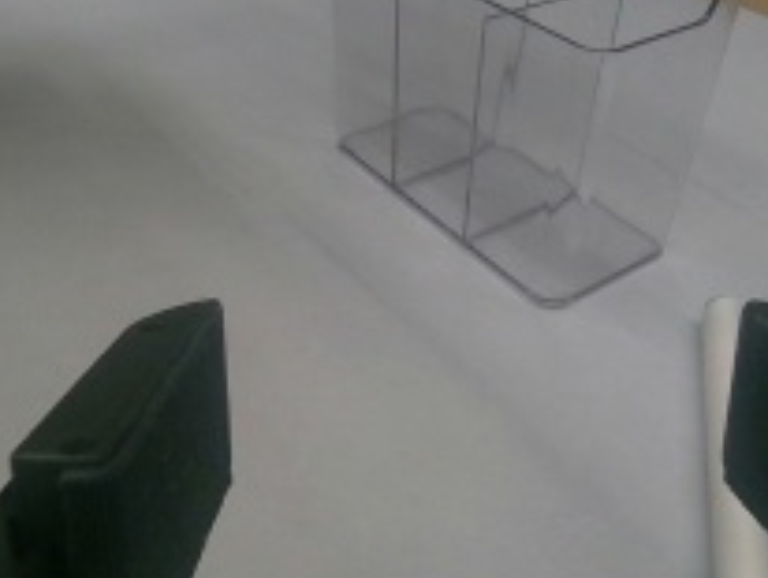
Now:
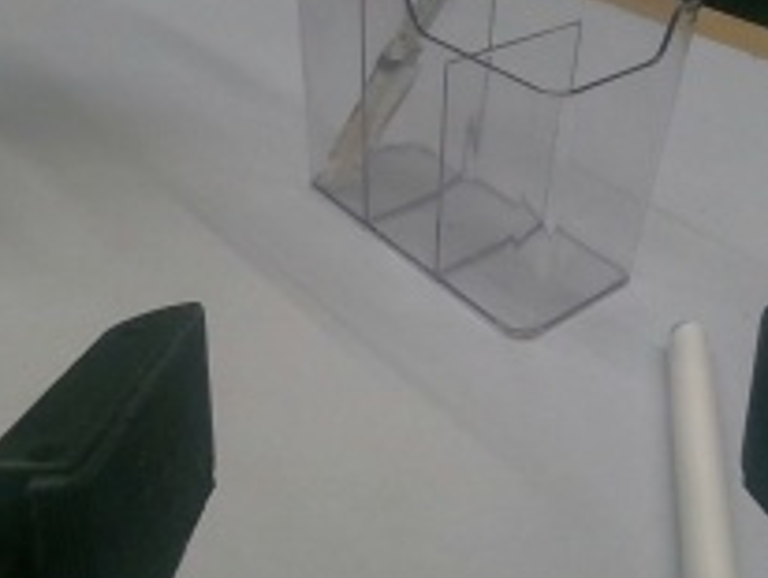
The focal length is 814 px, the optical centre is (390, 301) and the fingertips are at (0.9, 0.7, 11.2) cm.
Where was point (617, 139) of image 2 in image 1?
[658, 103]
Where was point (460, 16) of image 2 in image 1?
out of view
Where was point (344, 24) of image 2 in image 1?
out of view
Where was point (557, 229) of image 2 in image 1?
[590, 199]
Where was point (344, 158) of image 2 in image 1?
[373, 121]
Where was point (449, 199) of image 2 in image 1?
[480, 166]
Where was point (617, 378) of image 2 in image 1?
[648, 352]
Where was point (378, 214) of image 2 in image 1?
[406, 178]
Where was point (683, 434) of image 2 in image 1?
[715, 410]
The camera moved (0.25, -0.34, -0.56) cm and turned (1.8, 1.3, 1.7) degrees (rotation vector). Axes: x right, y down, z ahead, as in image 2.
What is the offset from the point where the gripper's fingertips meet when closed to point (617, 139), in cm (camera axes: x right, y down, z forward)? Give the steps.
Same point in image 1: (658, 103)
Lens distortion: small, but the point shifts too little to triangulate reliably
Depth: about 23.5 cm
Right of the camera = (x - centre x) * depth / focal length = (617 - 390) * 23.5 / 814 = 6.6 cm
Down from the camera = (y - centre y) * depth / focal length = (139 - 301) * 23.5 / 814 = -4.7 cm
From the fingertips = (right, down, depth) - fingertips = (6.6, -4.7, 23.5) - (0.9, 0.7, 11.2) = (5.7, -5.4, 12.3) cm
Would the fingertips close on that exact spot? no
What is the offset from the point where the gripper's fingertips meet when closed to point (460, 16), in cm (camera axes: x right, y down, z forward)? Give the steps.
Same point in image 1: out of view, so can't triangulate
Depth: about 29.0 cm
Right of the camera = (x - centre x) * depth / focal length = (460 - 390) * 29.0 / 814 = 2.5 cm
Down from the camera = (y - centre y) * depth / focal length = (16 - 301) * 29.0 / 814 = -10.2 cm
From the fingertips = (right, down, depth) - fingertips = (2.5, -10.2, 29.0) - (0.9, 0.7, 11.2) = (1.6, -10.9, 17.8) cm
Would the fingertips close on that exact spot? no
